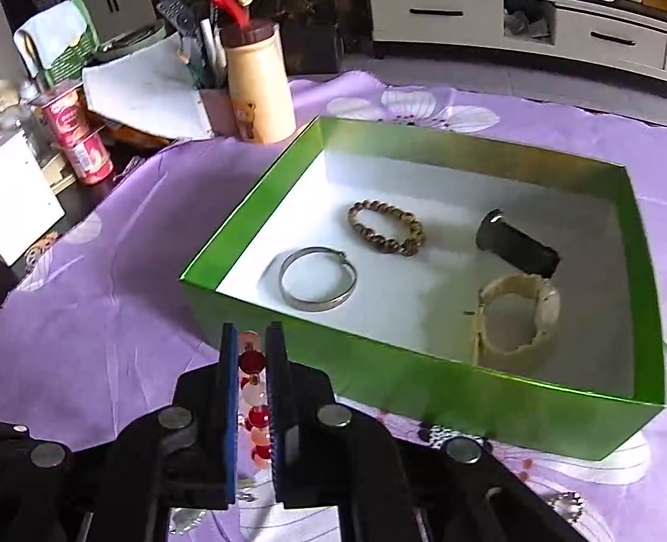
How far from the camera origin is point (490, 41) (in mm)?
1542

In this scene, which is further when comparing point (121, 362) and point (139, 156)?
point (139, 156)

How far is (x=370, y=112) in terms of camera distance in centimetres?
50.1

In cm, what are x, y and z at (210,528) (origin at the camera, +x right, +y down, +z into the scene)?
(-6.1, 14.7, 19.6)

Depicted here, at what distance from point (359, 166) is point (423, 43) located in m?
1.618

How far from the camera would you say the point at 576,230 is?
321 mm

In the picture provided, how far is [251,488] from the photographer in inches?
8.40

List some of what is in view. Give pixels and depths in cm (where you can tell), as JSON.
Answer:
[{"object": "silver bangle", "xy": [316, 277]}, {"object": "brown bead bracelet", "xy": [386, 227]}, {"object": "dark cylinder", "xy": [519, 242], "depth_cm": 26.9}, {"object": "cream cuff", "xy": [517, 321], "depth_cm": 27.0}, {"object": "green box", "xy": [423, 386], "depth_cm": 20.2}]

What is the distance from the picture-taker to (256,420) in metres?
0.124

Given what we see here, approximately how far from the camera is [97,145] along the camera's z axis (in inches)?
17.24

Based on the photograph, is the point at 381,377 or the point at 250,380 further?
the point at 381,377

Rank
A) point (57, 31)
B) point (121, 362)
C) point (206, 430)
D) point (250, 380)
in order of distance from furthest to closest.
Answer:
point (57, 31) → point (121, 362) → point (250, 380) → point (206, 430)

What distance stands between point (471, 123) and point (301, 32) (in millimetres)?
1413

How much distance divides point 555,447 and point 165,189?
1.398 feet

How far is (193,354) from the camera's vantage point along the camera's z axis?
0.278 m

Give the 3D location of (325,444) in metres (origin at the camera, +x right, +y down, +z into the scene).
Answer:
(0.000, 0.035, 0.080)

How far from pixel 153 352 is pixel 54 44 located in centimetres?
51.7

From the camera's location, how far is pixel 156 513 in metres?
0.054
